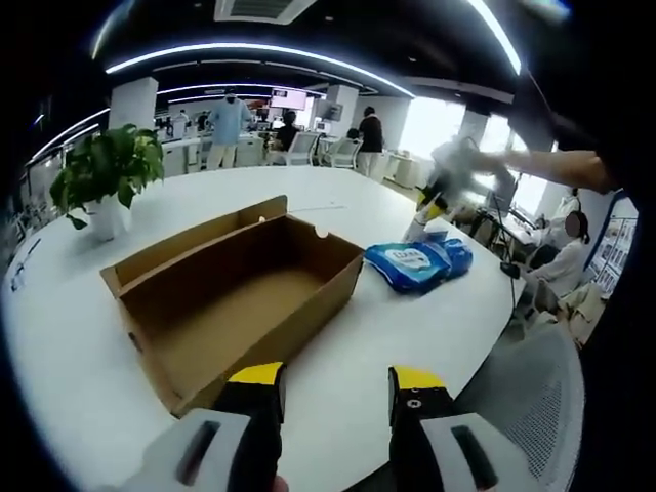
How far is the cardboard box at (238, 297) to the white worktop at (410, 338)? 26.6 cm
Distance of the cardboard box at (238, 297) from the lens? 29.8 cm
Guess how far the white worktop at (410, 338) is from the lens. 30.1 cm
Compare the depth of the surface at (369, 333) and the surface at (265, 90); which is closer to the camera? The surface at (369, 333)
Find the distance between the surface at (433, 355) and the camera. 28.1 cm
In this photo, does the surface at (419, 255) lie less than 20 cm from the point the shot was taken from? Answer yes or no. No
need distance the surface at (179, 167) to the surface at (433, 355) 330.6 cm
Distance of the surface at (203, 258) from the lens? 24.9 cm
